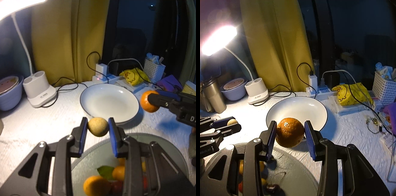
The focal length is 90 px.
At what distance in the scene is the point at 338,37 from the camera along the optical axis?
31.9cm

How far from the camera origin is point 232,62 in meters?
0.400

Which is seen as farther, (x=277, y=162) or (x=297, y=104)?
(x=297, y=104)

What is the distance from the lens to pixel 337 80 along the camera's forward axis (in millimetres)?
324

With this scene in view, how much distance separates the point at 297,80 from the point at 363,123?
303 millimetres

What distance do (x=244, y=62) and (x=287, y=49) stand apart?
19.5cm

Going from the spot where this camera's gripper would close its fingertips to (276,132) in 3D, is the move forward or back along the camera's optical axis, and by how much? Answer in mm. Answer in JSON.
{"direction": "back", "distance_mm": 19}

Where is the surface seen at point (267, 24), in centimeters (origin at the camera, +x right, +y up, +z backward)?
(-10.1, 26.1, -23.7)

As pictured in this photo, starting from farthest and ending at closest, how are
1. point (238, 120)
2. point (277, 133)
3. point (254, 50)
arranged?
point (254, 50), point (238, 120), point (277, 133)

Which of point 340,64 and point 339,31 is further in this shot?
point 340,64

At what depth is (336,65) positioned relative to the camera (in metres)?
0.400

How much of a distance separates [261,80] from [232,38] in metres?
0.230

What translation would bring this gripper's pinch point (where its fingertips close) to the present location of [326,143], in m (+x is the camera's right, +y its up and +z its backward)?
(0.036, -0.003, 0.055)

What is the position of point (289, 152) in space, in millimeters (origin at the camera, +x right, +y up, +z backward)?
(-19, -129, -191)

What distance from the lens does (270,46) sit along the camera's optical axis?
0.290 meters

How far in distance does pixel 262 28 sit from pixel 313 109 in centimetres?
33.4

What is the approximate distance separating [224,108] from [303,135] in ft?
1.364

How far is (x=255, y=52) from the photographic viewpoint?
325mm

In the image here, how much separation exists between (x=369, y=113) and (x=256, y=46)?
0.488m

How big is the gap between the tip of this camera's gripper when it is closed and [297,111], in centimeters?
17.7

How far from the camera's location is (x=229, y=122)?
14.5 centimetres

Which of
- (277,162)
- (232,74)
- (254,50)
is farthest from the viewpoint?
(232,74)

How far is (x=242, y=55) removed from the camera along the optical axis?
31.2cm

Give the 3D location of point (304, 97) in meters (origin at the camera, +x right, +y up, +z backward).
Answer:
(0.021, 0.000, -0.327)

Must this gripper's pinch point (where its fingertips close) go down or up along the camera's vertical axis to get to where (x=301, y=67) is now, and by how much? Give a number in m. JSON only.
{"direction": "up", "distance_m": 0.158}

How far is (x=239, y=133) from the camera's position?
0.237 meters

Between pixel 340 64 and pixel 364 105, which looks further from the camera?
pixel 340 64
